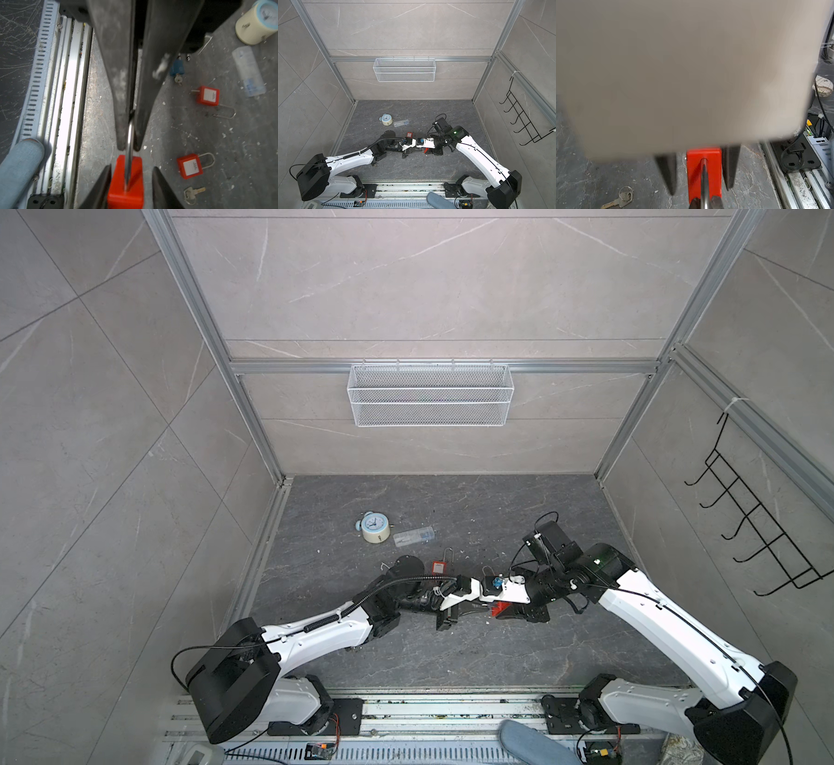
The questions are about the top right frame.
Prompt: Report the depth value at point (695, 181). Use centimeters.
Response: Around 10.9 cm.

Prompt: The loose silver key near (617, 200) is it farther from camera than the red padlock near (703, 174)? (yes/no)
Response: Yes.

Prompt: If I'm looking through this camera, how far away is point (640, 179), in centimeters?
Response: Around 35.7 cm.

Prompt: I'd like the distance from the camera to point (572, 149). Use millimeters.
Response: Around 442 mm.

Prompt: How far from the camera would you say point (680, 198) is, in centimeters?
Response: Around 31.6 cm.

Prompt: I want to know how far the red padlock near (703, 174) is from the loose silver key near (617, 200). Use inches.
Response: Around 11.8 in.

